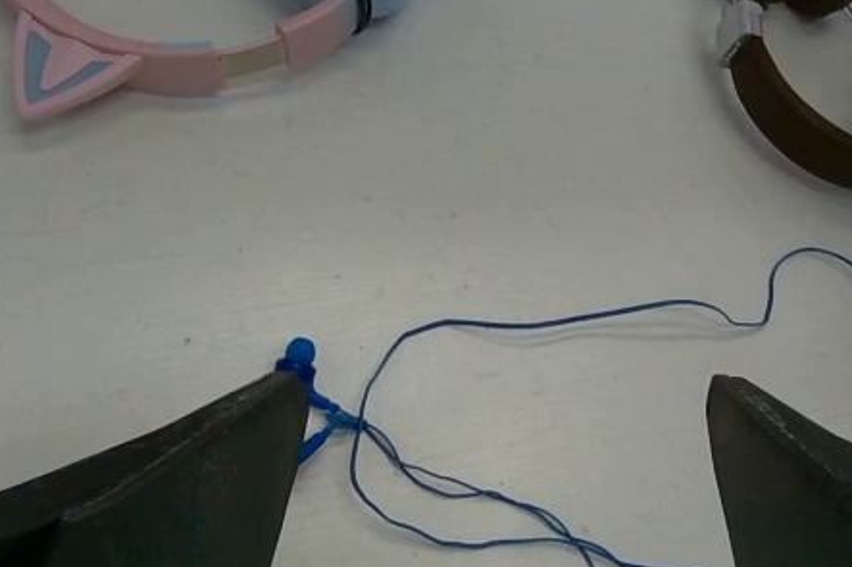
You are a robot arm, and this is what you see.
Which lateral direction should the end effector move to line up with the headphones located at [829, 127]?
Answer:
Right
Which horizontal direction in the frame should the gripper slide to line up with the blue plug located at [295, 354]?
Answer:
Left
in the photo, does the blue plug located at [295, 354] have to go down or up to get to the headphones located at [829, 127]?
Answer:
Up
